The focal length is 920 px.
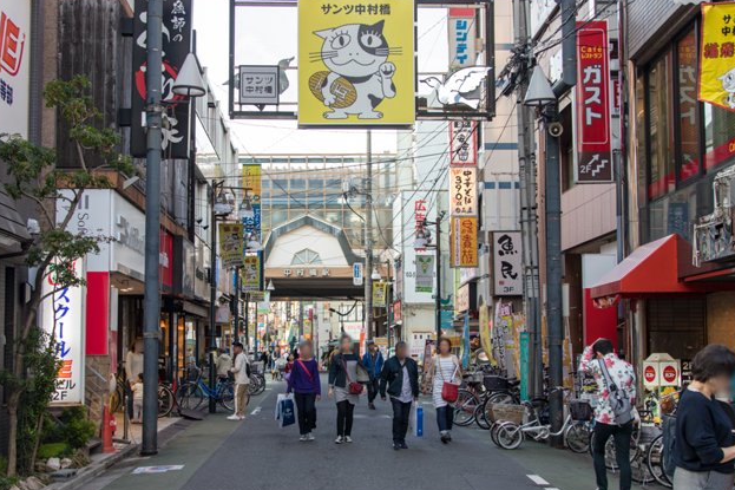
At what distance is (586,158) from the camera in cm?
1814

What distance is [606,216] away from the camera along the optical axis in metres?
21.3

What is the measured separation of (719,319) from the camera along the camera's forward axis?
652 inches

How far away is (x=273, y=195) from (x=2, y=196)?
62.2 m

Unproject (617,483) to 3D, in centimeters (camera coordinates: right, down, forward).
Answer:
(339, 323, 1242)

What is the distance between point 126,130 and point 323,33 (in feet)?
24.3

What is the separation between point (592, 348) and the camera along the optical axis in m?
10.9

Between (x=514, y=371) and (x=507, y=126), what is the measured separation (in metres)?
12.9

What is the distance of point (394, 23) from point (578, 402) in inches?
256

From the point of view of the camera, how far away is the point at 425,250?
52.6 meters

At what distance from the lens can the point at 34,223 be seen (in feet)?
45.3

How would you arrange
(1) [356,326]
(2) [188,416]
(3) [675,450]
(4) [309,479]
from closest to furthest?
(3) [675,450], (4) [309,479], (2) [188,416], (1) [356,326]

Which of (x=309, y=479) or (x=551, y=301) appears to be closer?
(x=309, y=479)

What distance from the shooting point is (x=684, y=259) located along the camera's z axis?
15514 millimetres

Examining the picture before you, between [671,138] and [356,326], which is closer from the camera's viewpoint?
[671,138]

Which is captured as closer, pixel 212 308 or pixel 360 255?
pixel 212 308

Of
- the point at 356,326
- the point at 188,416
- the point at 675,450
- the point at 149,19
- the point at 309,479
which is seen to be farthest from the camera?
the point at 356,326

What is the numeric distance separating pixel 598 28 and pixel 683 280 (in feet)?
17.8

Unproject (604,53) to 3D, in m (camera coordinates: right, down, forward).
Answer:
(4.54, -3.66, 17.80)

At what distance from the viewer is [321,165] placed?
75.2 metres

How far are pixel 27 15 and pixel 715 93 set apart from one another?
10972 millimetres

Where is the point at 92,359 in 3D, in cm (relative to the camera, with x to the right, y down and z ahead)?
(-522, 217, 1725)

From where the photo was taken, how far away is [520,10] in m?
19.9
